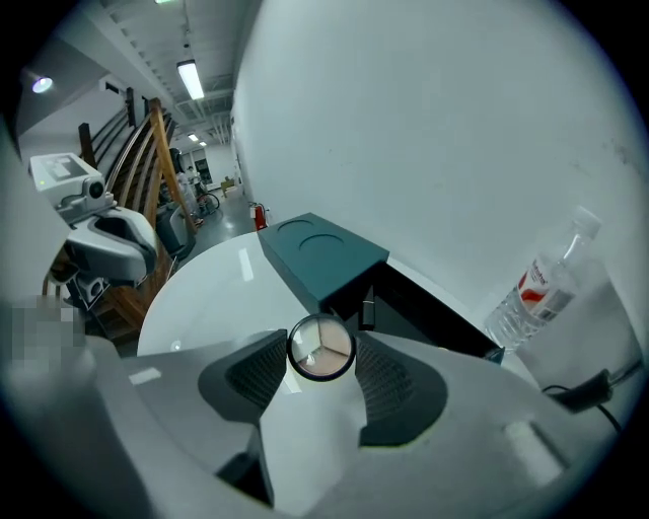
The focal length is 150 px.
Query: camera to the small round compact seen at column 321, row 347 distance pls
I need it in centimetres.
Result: 10.2
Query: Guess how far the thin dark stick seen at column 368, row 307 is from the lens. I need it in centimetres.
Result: 21.0
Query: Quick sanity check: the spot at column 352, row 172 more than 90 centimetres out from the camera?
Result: No
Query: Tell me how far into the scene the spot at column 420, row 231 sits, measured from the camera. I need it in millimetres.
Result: 263
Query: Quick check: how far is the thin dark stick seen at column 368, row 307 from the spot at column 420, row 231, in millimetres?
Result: 181
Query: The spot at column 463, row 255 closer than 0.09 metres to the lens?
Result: No
